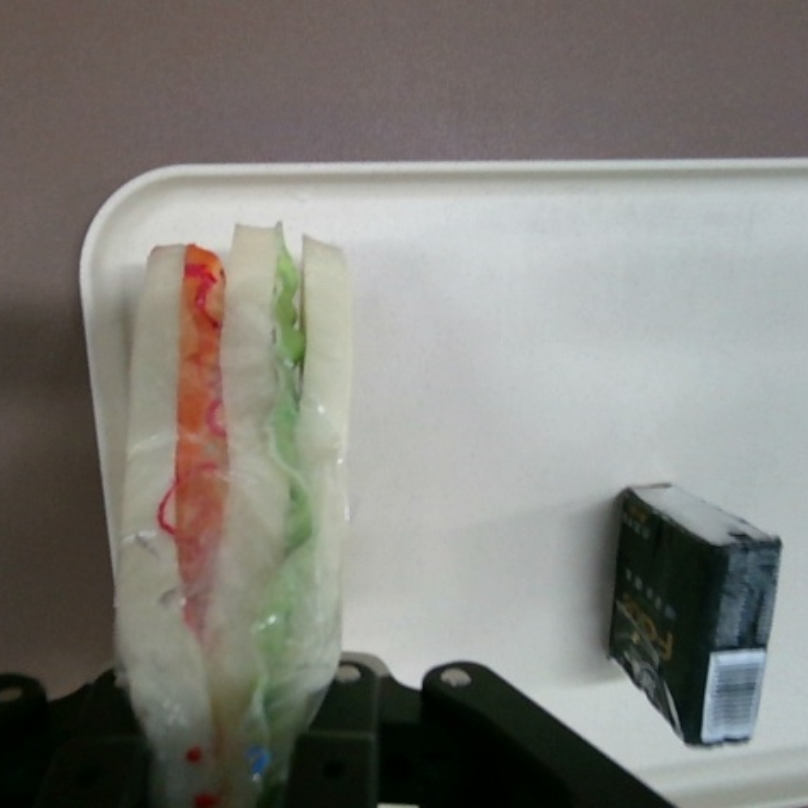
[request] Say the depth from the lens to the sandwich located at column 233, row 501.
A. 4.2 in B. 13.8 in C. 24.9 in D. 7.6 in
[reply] A
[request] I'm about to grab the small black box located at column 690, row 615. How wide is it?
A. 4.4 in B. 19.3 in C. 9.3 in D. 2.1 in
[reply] D
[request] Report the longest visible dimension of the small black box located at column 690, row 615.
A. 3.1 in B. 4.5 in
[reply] A
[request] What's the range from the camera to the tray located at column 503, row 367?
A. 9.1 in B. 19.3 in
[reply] A
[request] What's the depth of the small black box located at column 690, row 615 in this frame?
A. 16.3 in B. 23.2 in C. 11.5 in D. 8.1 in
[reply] D
